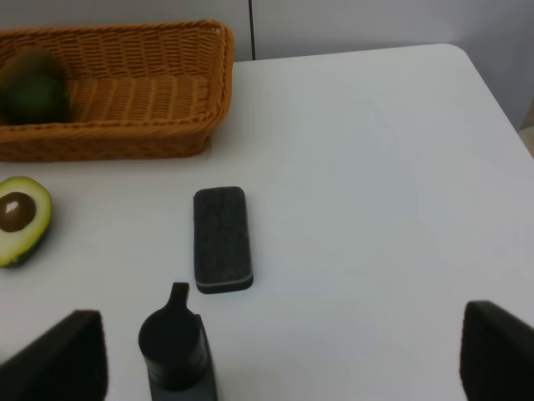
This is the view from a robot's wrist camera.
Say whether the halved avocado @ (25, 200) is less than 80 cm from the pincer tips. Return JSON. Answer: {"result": true}
